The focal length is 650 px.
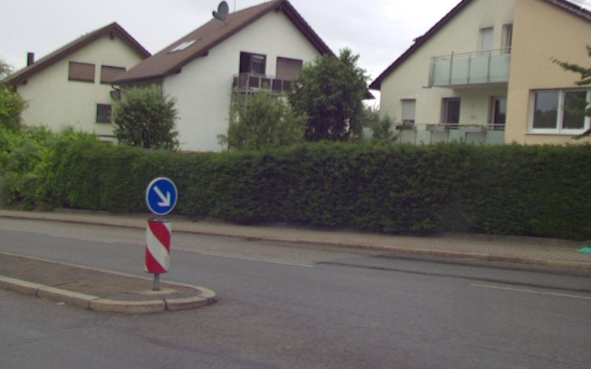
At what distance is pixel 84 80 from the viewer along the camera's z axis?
48580mm

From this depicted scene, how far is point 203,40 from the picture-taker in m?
40.0

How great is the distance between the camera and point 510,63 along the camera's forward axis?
2336 centimetres

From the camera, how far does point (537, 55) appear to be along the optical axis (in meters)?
22.4

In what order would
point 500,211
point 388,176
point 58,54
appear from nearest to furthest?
point 500,211, point 388,176, point 58,54

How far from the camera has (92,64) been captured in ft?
160

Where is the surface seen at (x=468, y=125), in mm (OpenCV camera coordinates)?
(7208, -2435, 27275)

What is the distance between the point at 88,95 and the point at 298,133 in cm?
3122

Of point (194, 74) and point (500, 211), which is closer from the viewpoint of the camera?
point (500, 211)

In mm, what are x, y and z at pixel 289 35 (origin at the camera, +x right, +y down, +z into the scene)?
(-358, -8927, 39571)

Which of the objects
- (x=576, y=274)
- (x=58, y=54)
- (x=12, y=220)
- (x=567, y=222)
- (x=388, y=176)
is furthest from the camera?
(x=58, y=54)

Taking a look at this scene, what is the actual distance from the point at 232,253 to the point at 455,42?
58.3ft

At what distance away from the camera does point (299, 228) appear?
18.3 metres

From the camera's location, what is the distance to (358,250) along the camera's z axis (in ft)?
47.7

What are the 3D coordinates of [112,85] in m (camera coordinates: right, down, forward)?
(-12.04, -6.35, 42.26)

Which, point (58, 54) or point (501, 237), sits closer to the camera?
point (501, 237)

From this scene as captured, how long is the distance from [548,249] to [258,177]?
847cm

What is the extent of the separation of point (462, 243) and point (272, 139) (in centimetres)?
907

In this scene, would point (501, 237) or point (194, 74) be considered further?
point (194, 74)

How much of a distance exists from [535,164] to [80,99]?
41003 mm

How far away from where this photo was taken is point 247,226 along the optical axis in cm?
1954

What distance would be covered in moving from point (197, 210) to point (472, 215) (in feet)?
31.2

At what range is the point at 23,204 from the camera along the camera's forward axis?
28.5 meters
